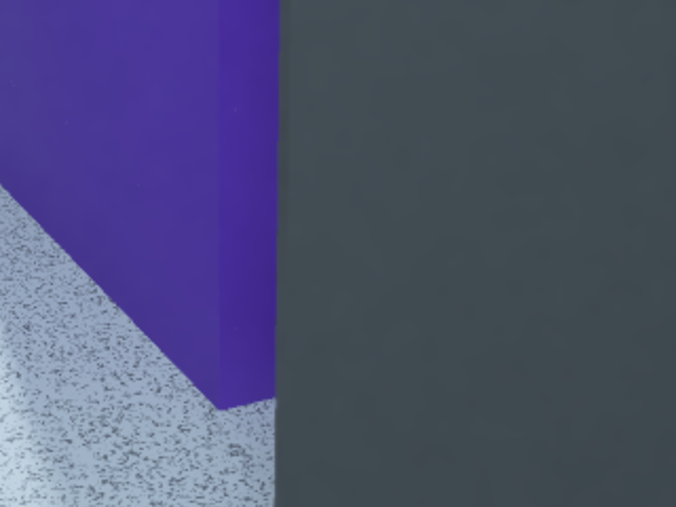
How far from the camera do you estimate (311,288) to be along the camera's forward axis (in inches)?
9.34

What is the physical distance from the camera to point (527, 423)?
257 mm

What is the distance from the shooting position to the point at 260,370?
1.681ft

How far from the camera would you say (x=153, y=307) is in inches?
21.68

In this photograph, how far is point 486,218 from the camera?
24.0 centimetres

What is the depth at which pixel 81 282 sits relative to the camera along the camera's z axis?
0.607 metres

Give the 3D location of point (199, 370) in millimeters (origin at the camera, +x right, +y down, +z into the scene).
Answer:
(-49, 41, 520)

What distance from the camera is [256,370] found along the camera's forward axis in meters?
0.512

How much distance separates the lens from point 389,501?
0.841 ft

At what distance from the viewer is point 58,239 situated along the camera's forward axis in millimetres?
643

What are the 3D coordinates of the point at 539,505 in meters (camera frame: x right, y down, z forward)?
(0.035, 0.044, 0.264)
